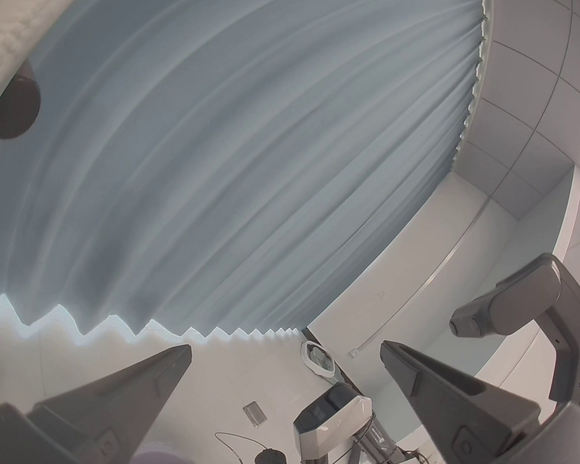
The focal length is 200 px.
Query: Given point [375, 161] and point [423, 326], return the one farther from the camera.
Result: I'd go with point [423, 326].
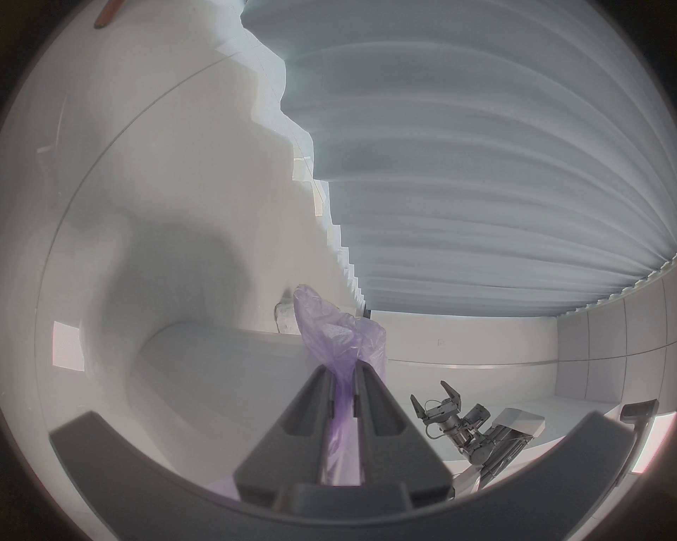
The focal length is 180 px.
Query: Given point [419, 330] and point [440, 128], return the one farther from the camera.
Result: I'd go with point [419, 330].
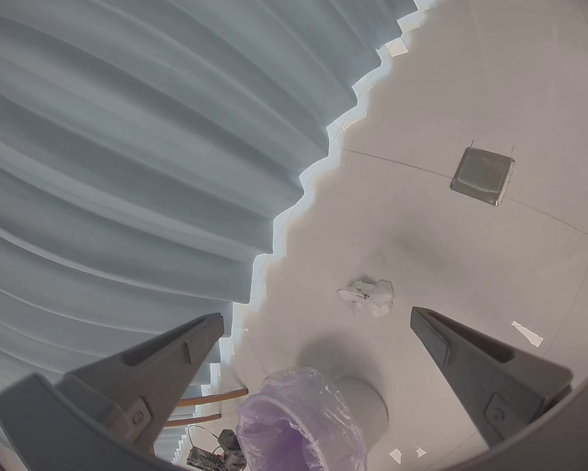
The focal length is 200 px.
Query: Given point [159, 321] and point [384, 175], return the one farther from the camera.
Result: I'd go with point [159, 321].
